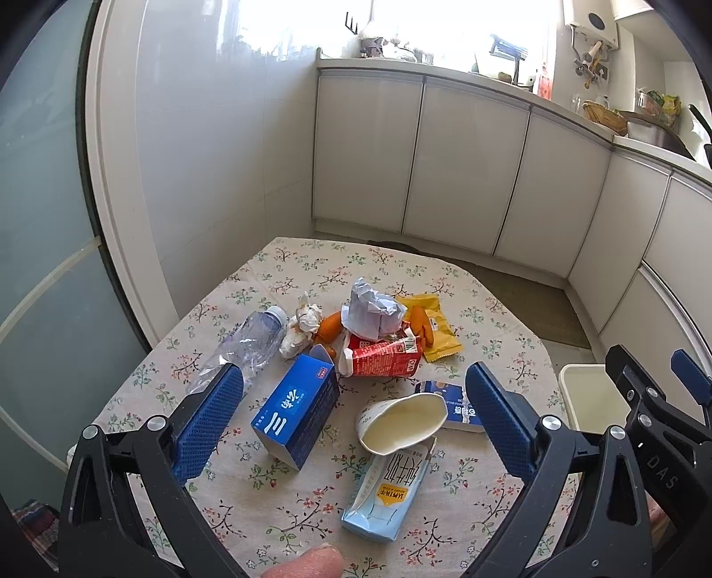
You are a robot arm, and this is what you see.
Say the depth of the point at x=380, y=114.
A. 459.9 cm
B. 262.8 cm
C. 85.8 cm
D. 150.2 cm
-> C.
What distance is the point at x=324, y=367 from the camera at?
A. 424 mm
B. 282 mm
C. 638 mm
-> B.
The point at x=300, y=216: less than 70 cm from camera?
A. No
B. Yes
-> A.
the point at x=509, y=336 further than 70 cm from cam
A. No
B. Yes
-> A.
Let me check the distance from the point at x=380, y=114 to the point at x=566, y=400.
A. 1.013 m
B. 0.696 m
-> A.
